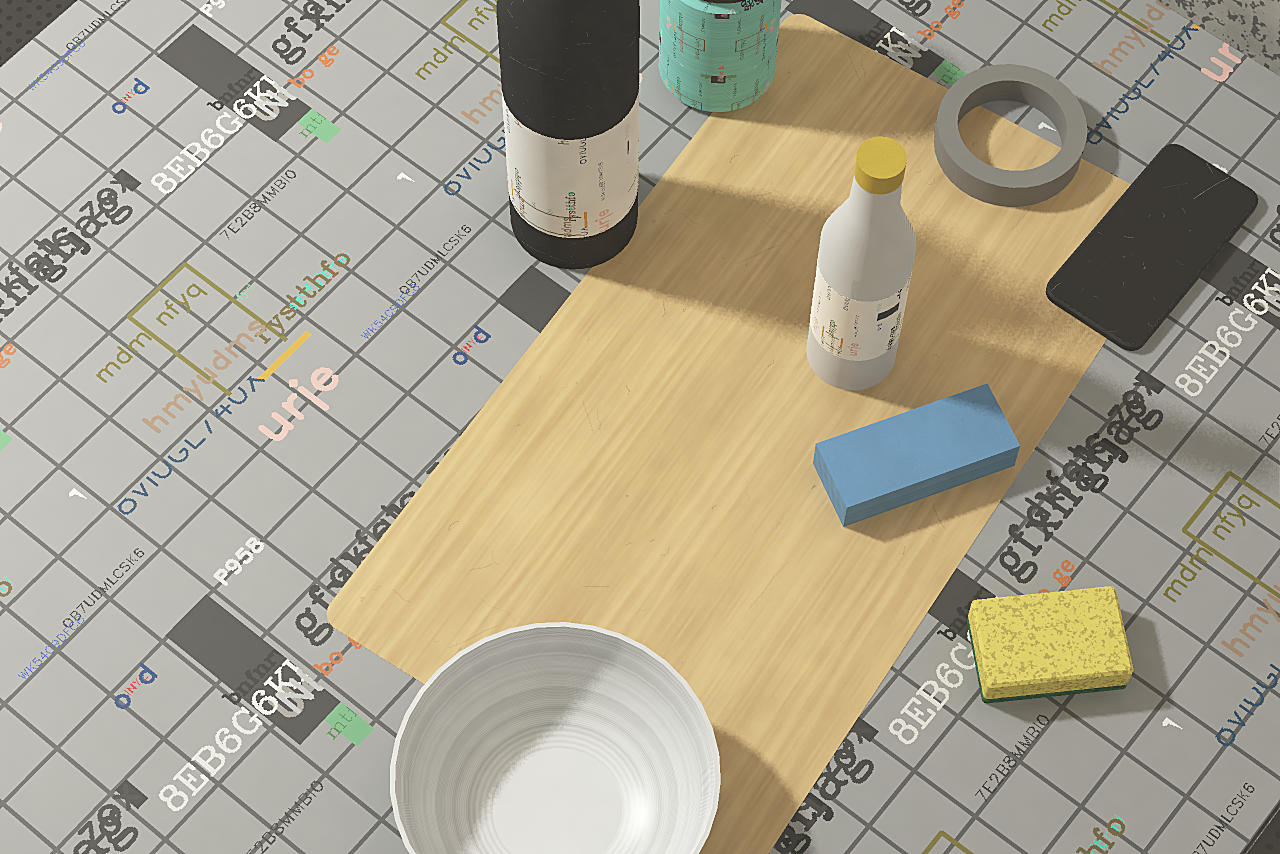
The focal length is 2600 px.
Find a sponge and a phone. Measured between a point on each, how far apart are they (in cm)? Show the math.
Sponge: at (1049, 644), depth ≈ 161.5 cm
Phone: at (1151, 247), depth ≈ 177.7 cm
Offset in the image plane ≈ 27.5 cm
Depth offset = 177.7 - 161.5 = 16.2 cm
Total distance = sqrt(offset in the image plane^2 + depth offset^2) = sqrt(27.5^2 + 16.2^2) = 31.9 cm
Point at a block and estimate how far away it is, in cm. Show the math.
Position in the image: (915, 454)
Edge pixels: (824, 487), (1007, 421)
Apparent size = sqrt((1007 - 824)^2 + (487 - 421)^2) = 195 px
True size ≈ 12.8 cm
Distance = focal length * true size / apparent size = 2600 * 12.8 / 195 = 170.7 cm
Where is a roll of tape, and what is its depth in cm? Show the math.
Position in the image: (1022, 91)
Edge pixels: (938, 115), (1081, 154)
Apparent size = sqrt((1081 - 938)^2 + (154 - 115)^2) = 148 px
True size ≈ 10.2 cm
Distance = focal length * true size / apparent size = 2600 * 10.2 / 148 = 179.2 cm
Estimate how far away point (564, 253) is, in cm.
175.8
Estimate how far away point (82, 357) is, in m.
1.740
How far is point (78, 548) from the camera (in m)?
1.673
